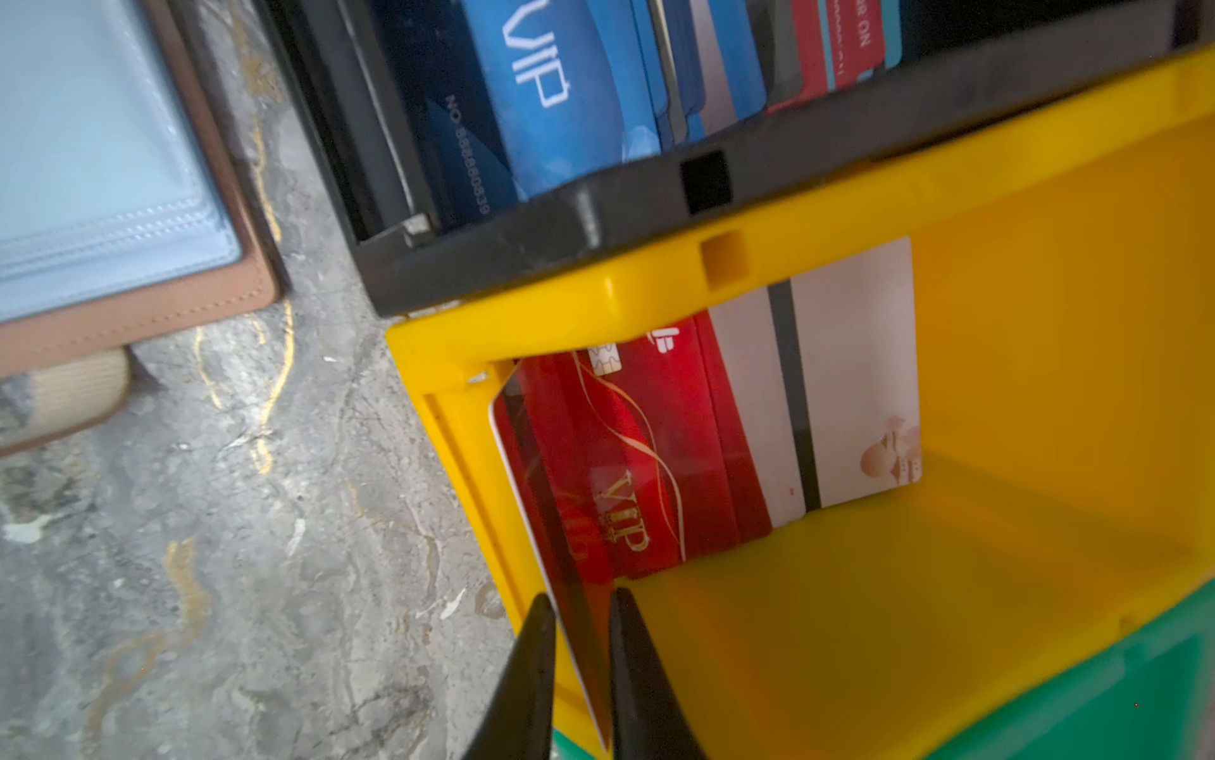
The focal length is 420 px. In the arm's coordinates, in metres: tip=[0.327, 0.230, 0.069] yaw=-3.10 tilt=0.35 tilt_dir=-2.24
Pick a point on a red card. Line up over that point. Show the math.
Red card: at (565, 593)
Spot straight below the gripper: (574, 615)
Offset right in the image ≈ -0.003 m
Offset up in the image ≈ 0.008 m
Image right, in the arm's axes = (cos(yaw), sin(yaw)) = (cos(-3.10), sin(-3.10)) = (-0.999, -0.042)
Image up, in the arm's axes = (-sin(yaw), cos(yaw)) = (0.042, -0.999)
Move = offset right * image right + offset up * image up = -0.003 * (-0.999, -0.042) + 0.008 * (0.042, -0.999) = (0.003, -0.008) m
Goal = tip + move = (0.327, 0.230) + (0.003, -0.008) = (0.330, 0.222) m
Length of the move = sqrt(0.003^2 + (-0.008)^2) = 0.009 m
Lined up to begin with (within 0.02 m)? 0.009 < 0.02, so yes
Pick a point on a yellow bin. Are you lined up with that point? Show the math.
Yellow bin: at (1052, 330)
Spot straight below the gripper: (574, 615)
Offset right in the image ≈ 0.138 m
Offset up in the image ≈ 0.054 m
Image right, in the arm's axes = (cos(yaw), sin(yaw)) = (cos(-3.10), sin(-3.10)) = (-0.999, -0.042)
Image up, in the arm's axes = (-sin(yaw), cos(yaw)) = (0.042, -0.999)
Move = offset right * image right + offset up * image up = 0.138 * (-0.999, -0.042) + 0.054 * (0.042, -0.999) = (-0.136, -0.060) m
Goal = tip + move = (0.327, 0.230) + (-0.136, -0.060) = (0.191, 0.170) m
Length of the move = sqrt((-0.136)^2 + (-0.060)^2) = 0.149 m
Lined up (within 0.02 m)? 0.149 >= 0.02, so no
